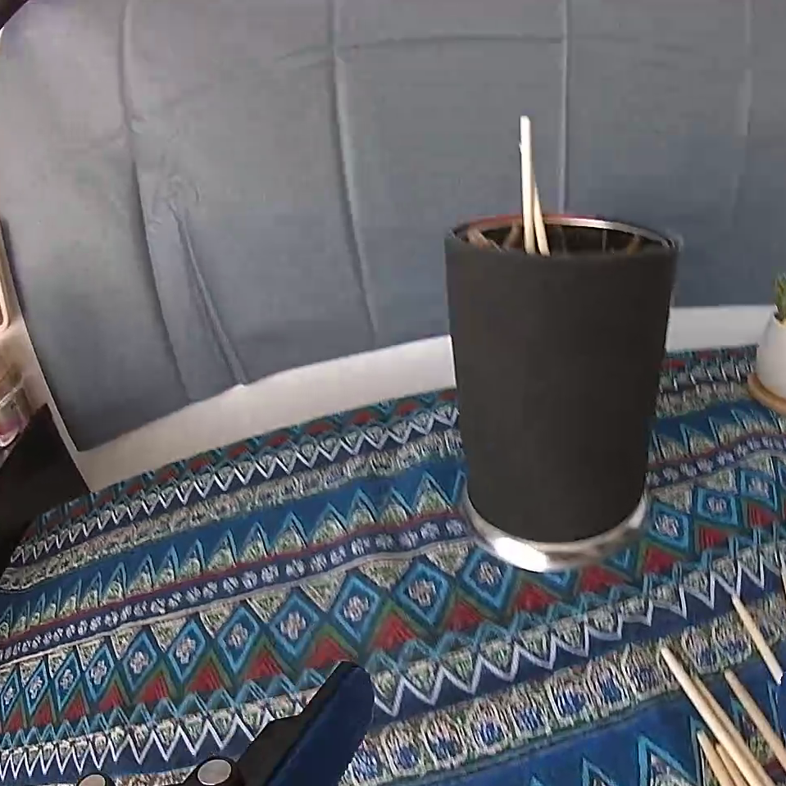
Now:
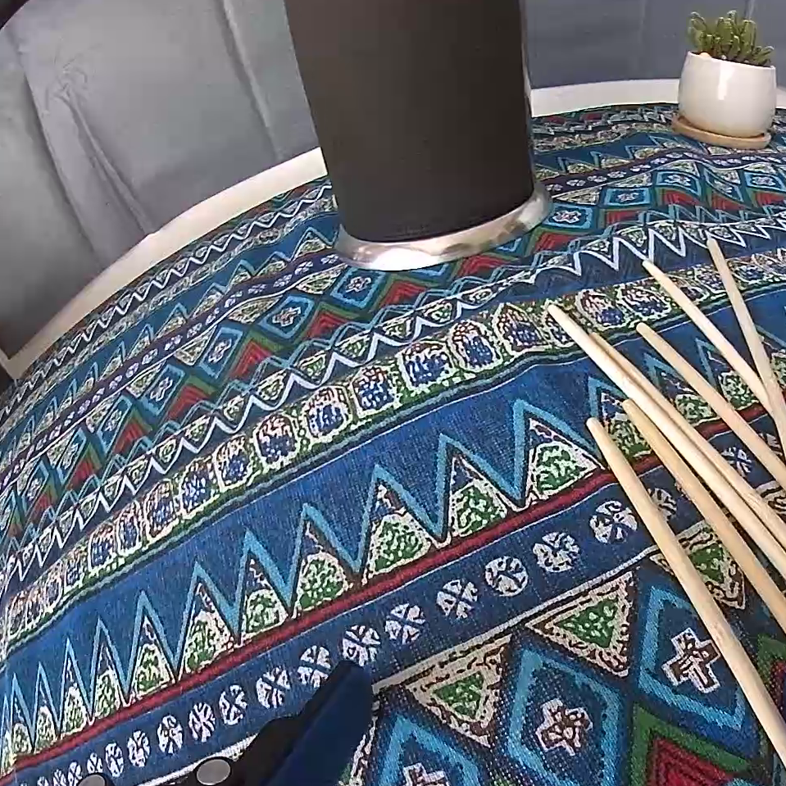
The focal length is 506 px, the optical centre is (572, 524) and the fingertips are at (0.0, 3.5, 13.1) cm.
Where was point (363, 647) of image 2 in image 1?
out of view
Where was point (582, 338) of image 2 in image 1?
[686, 681]
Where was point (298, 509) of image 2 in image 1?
out of view
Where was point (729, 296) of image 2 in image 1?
out of view
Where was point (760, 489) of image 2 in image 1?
out of view
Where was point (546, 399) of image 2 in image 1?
[661, 737]
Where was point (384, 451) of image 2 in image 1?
[540, 768]
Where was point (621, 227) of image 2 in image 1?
[715, 557]
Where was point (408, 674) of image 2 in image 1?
out of view
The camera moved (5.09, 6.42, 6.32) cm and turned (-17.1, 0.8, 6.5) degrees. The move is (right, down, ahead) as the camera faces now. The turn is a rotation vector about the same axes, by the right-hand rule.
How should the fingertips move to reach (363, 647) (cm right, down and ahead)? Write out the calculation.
Same point in image 1: out of view, so can't triangulate
Estimated depth ≈ 12.0 cm
Right of the camera ≈ -5.4 cm
Down from the camera ≈ 3.2 cm
Offset = (right, down, depth) − fingertips = (-5.4, 3.2, 12.0) − (0.0, 3.5, 13.1) = (-5.4, -0.3, -1.1) cm
Between the fingers? no
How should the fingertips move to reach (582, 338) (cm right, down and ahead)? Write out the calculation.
Same point in image 1: (686, 681)
Lens distortion: too large to triangulate
Estimated depth ≈ 16.7 cm
Right of the camera ≈ 0.3 cm
Down from the camera ≈ -6.5 cm
Offset = (right, down, depth) − fingertips = (0.3, -6.5, 16.7) − (0.0, 3.5, 13.1) = (0.3, -10.0, 3.6) cm
Between the fingers? no
